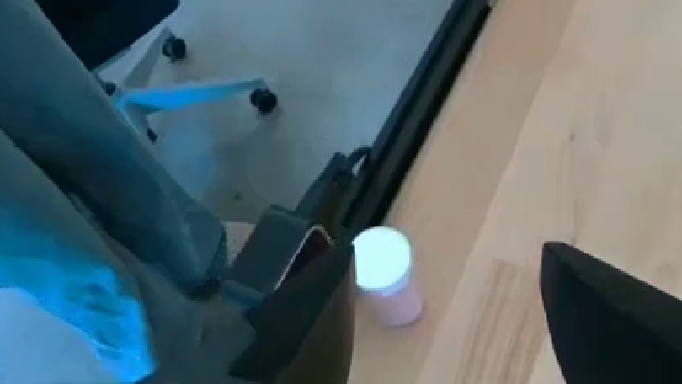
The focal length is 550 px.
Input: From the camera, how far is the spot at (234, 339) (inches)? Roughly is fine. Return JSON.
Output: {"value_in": 3}
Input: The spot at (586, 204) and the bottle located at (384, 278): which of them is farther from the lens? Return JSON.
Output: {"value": "spot at (586, 204)"}
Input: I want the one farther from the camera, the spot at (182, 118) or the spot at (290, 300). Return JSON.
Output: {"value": "spot at (182, 118)"}
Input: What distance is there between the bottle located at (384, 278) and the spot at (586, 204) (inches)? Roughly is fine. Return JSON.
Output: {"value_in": 5}
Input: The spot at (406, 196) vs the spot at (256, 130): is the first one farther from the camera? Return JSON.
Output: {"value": false}
